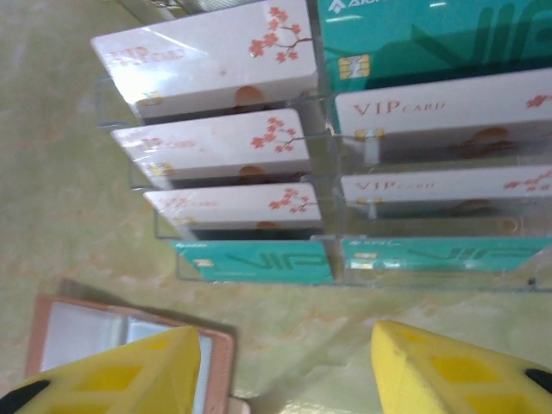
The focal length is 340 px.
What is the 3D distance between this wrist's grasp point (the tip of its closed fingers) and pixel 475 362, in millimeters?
46

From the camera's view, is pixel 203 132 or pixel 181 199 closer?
pixel 203 132

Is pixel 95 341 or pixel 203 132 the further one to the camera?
pixel 95 341

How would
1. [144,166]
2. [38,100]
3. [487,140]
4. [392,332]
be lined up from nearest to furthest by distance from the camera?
[392,332], [487,140], [144,166], [38,100]

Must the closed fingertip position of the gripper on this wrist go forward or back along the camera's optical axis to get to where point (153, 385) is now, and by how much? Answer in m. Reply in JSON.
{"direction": "back", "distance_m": 0.029}

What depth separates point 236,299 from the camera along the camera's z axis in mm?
224

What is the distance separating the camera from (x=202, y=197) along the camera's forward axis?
0.16 m

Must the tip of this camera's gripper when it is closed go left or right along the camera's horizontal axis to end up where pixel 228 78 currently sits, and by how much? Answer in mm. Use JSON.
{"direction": "left", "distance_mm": 22}

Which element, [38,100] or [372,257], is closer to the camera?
[372,257]

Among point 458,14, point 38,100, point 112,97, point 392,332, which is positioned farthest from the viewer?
point 38,100

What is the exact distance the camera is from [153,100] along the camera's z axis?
0.480ft

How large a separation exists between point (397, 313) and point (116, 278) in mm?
200

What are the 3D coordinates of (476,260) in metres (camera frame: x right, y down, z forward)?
(0.099, 0.027, 0.167)

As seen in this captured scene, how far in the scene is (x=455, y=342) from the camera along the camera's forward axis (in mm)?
75

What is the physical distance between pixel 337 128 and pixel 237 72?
0.04 m

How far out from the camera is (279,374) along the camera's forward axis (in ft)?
0.69

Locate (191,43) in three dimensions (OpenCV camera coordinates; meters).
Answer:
(-0.032, -0.061, 0.124)

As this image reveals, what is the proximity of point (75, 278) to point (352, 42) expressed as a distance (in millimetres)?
263

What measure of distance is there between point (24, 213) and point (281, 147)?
264 mm

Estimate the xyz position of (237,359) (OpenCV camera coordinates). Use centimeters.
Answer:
(-2.7, 10.0, 21.9)

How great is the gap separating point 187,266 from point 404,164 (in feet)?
0.52

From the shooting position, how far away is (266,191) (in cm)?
15.2

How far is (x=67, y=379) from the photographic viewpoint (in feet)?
0.21

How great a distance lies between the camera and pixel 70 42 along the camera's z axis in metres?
0.29

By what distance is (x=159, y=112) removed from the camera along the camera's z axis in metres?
0.15

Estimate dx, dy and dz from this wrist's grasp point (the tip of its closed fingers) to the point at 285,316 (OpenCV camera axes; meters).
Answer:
(0.002, 0.033, 0.121)

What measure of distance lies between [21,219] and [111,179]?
0.10 metres
